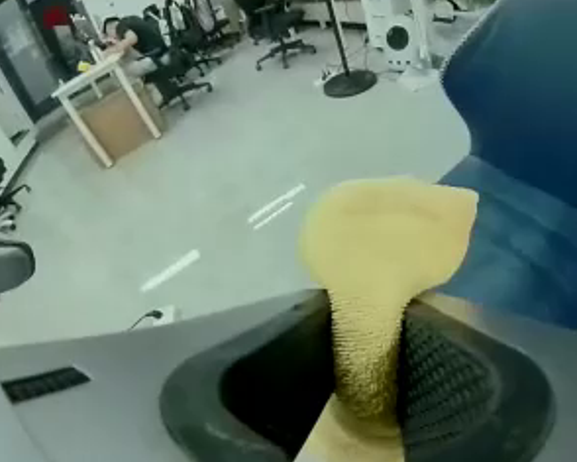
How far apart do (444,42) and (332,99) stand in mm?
875

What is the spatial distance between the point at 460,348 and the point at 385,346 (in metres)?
0.034

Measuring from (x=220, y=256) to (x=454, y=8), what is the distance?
205.7 centimetres

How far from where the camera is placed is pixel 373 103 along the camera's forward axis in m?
1.700

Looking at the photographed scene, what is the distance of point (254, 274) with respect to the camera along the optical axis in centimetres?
125.1

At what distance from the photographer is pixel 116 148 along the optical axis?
246.7 centimetres

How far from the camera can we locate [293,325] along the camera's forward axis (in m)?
0.094

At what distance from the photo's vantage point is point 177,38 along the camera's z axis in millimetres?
2418

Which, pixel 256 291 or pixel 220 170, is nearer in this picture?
pixel 256 291

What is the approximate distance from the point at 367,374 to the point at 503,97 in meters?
0.533

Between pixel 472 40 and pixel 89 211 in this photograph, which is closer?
pixel 472 40

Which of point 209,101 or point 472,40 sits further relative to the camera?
point 209,101

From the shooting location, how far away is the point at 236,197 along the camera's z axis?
160.4 centimetres

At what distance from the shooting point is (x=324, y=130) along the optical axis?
1.700 meters

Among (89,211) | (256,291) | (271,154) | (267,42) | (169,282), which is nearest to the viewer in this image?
(256,291)

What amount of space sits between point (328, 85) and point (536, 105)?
1904 mm

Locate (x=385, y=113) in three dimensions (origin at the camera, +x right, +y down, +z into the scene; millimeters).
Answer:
(567, -686, 1586)

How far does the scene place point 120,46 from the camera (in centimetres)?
220.9

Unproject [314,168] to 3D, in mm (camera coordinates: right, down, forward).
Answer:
(132, -321, 1517)

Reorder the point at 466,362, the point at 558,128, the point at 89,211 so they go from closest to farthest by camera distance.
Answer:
the point at 466,362 < the point at 558,128 < the point at 89,211

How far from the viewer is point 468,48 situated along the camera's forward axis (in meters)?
0.396

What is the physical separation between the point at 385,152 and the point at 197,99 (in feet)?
7.652

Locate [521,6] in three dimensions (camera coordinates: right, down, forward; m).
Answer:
(0.375, -0.350, 0.289)
